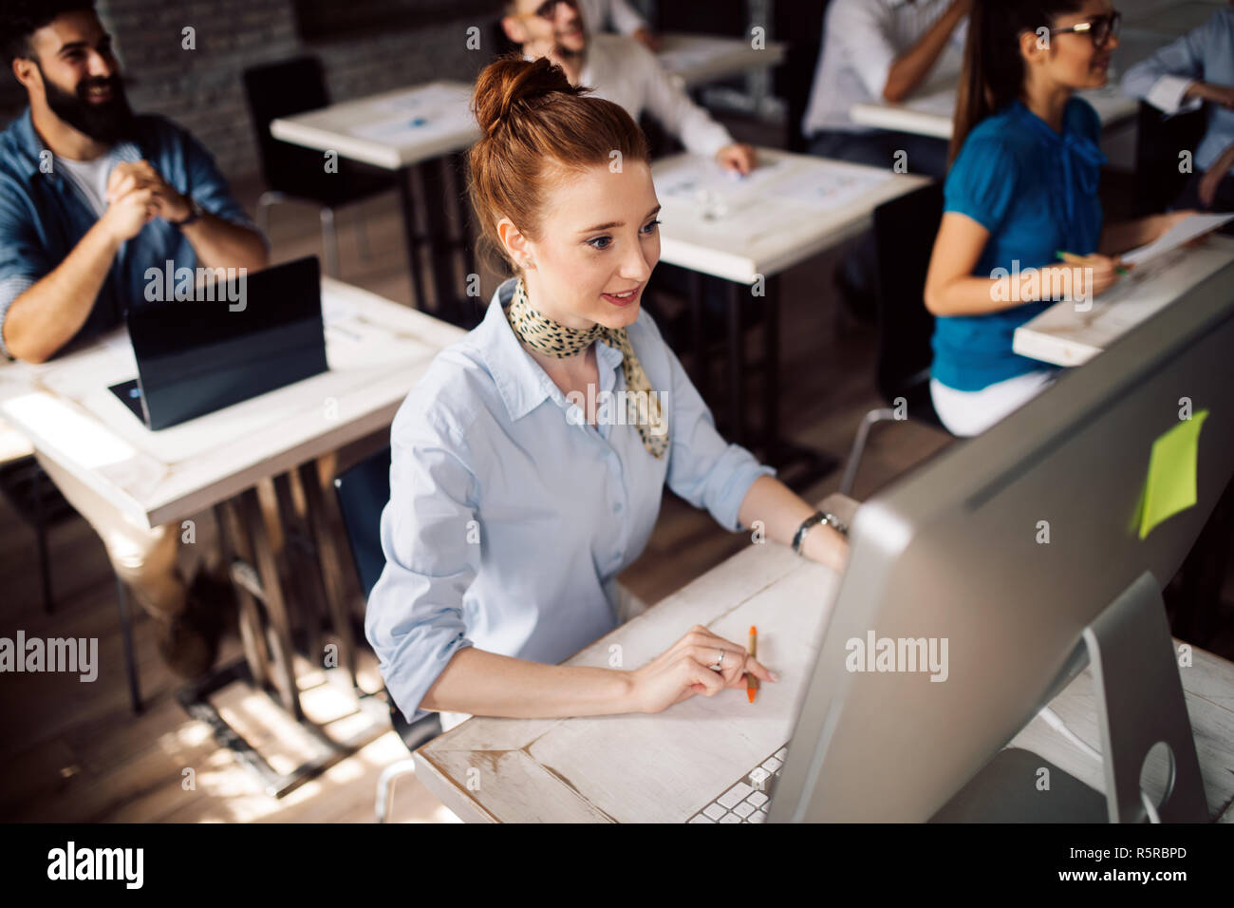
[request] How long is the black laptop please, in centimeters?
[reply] About 28 centimetres.
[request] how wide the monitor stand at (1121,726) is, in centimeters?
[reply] About 17 centimetres.
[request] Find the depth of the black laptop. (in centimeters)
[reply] About 192 centimetres.
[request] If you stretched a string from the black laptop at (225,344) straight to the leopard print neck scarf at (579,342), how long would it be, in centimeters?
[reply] About 57 centimetres.
